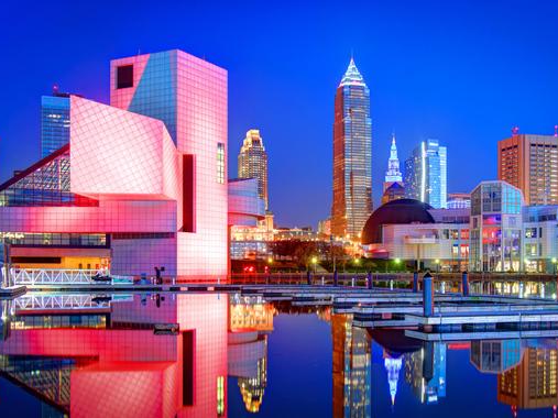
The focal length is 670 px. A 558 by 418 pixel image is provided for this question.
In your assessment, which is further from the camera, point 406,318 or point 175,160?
point 175,160

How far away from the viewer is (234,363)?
1857 cm

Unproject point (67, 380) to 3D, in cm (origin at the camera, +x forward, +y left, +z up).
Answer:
(1577, 495, -401)

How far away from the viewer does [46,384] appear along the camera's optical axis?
50.4 feet

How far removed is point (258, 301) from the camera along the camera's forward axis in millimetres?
41409

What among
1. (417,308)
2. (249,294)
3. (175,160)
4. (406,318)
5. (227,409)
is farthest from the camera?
(175,160)

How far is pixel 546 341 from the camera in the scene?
73.5ft

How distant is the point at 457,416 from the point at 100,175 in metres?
50.2

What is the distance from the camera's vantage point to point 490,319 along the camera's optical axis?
25.5 m

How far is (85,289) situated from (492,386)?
43.4 metres

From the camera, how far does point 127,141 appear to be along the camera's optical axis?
59025mm

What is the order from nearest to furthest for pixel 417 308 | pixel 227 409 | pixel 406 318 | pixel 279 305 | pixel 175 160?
pixel 227 409
pixel 406 318
pixel 417 308
pixel 279 305
pixel 175 160

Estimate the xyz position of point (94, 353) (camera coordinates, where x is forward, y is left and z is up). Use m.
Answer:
(19.58, 5.38, -4.21)

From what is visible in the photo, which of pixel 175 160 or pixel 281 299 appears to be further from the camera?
pixel 175 160

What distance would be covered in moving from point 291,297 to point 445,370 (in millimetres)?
27273

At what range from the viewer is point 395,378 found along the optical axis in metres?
16.0

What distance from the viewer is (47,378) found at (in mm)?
16018

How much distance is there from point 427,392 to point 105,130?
48503mm

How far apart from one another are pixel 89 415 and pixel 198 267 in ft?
186

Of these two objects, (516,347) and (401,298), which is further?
(401,298)

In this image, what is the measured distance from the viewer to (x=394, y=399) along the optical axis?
14111 mm

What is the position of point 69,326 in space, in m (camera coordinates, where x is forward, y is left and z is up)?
(26.83, 8.33, -4.67)

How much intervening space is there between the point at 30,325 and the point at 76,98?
1364 inches
